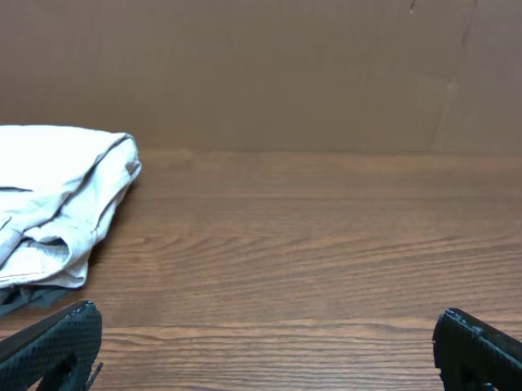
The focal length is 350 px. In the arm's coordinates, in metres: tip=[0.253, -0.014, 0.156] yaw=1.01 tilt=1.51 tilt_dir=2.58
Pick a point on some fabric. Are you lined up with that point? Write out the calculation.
Fabric: pixel (24, 184)
Spot straight below the gripper: below the picture
Gap right in the picture ≈ -0.241 m
Gap up in the picture ≈ 0.244 m
Picture right, in the arm's axes = (cos(yaw), sin(yaw)) = (cos(1.01), sin(1.01)) = (0.532, 0.847)
Picture up, in the arm's axes = (-sin(yaw), cos(yaw)) = (-0.847, 0.532)
Move = gap right × picture right + gap up × picture up = -0.241 × (0.532, 0.847) + 0.244 × (-0.847, 0.532) = (-0.335, -0.074) m
New position = tip + move = (0.253, -0.014) + (-0.335, -0.074) = (-0.082, -0.088) m
Length of the move = √((-0.335)² + (-0.074)²) = 0.343 m
Lined up (within 0.02 m)? 0.343 ≥ 0.02, so no
